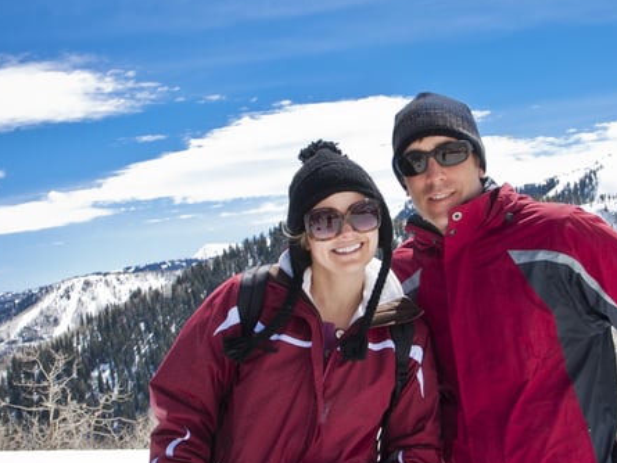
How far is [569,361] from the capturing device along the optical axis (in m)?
2.36

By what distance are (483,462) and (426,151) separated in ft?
4.33

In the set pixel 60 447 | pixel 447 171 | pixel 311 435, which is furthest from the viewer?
pixel 60 447

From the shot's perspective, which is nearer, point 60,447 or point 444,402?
point 444,402

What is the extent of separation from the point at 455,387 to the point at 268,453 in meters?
0.82

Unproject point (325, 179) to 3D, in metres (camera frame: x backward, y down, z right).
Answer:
(-2.48, -0.20, 0.07)

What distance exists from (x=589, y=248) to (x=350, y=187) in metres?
0.96

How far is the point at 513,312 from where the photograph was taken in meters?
2.41

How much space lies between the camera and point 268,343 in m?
2.27

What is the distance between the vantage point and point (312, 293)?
2.55 metres

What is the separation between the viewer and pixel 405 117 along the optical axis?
9.40ft

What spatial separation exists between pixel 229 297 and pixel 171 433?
0.52 meters

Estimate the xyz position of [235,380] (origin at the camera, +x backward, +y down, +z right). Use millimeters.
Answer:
(-2348, 544, -267)

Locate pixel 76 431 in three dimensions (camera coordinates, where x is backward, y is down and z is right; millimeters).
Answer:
(-30255, 9256, -10617)

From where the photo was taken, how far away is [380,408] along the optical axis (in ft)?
7.71

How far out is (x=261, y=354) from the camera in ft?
7.54

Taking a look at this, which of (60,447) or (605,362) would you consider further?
(60,447)

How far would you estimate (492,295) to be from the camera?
2472 mm

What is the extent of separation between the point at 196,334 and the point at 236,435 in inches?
15.3

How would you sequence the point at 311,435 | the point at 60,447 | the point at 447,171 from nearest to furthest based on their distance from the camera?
the point at 311,435 < the point at 447,171 < the point at 60,447

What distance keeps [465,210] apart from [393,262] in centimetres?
51

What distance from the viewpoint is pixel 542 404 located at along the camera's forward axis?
2.33m

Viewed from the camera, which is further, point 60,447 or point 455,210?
point 60,447
